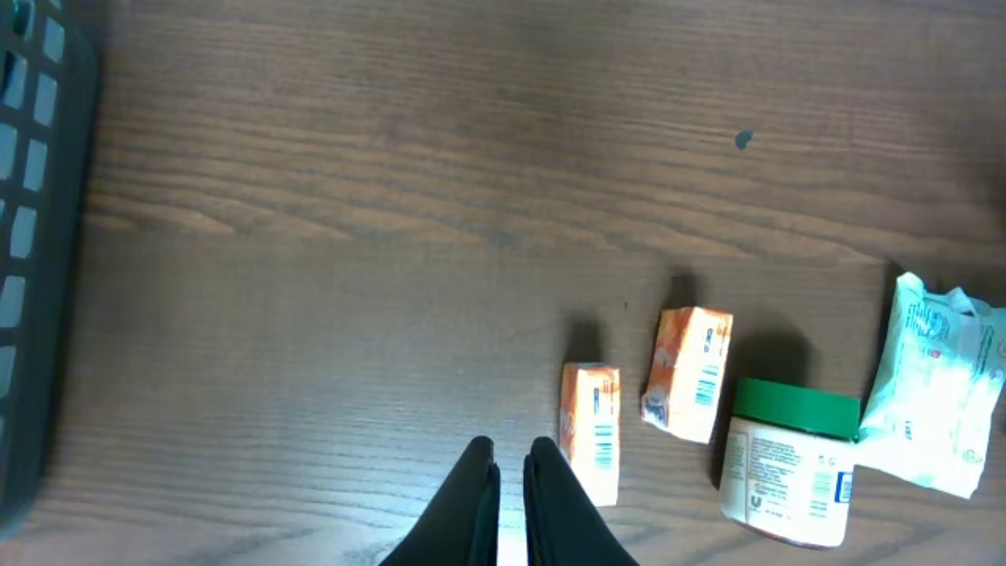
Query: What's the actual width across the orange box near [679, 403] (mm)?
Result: 43 mm
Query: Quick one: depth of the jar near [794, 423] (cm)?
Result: 28.0 cm
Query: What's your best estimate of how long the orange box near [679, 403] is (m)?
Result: 0.073 m
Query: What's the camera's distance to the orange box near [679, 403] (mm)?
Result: 286 mm
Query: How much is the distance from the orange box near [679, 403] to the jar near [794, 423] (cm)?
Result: 6.3 cm
